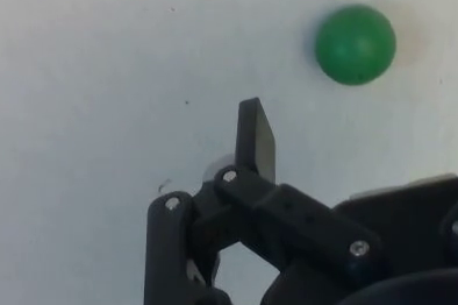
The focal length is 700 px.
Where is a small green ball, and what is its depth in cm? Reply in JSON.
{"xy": [356, 41], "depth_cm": 37.0}
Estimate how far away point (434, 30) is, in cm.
40.5
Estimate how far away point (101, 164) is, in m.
0.474
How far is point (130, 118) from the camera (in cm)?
44.9
